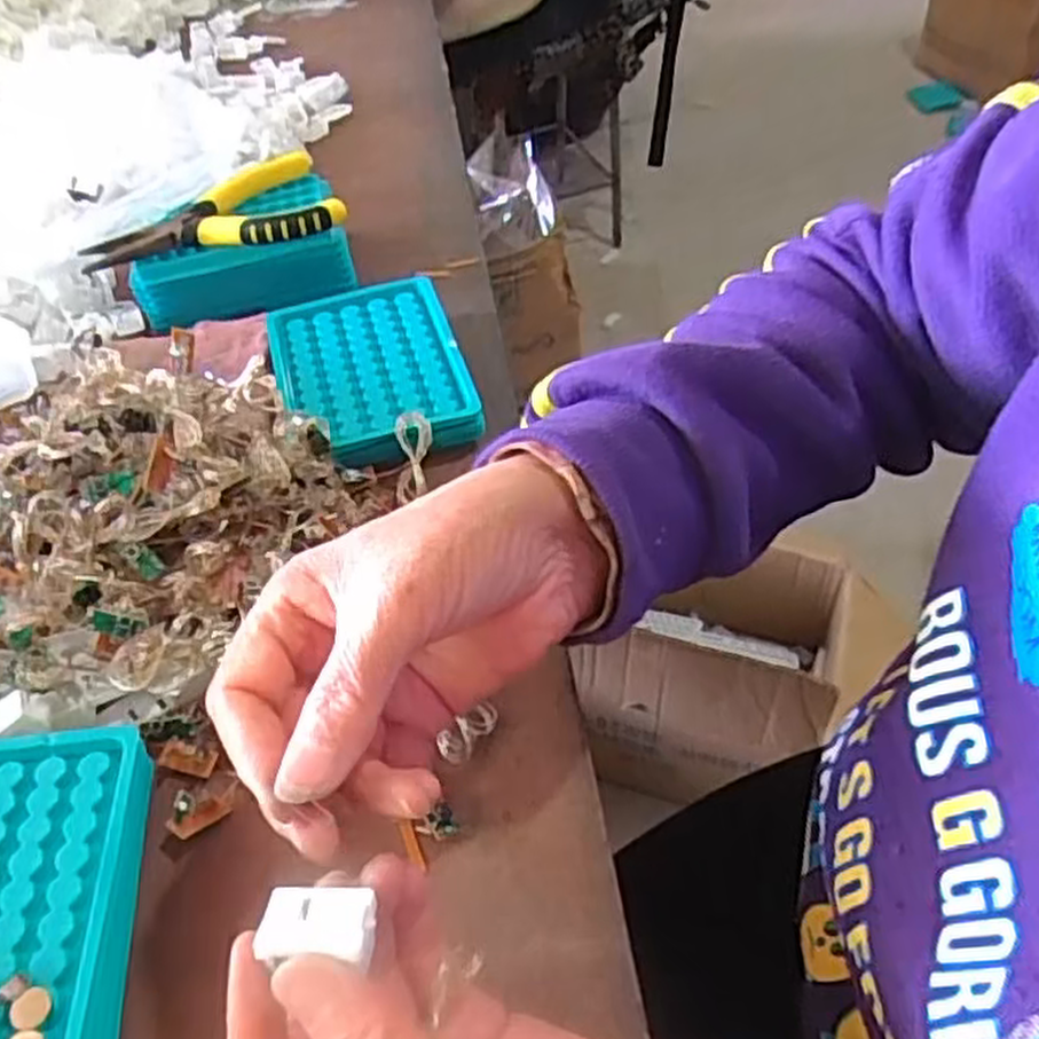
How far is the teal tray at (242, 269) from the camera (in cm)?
58.2
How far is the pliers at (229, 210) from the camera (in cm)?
55.6
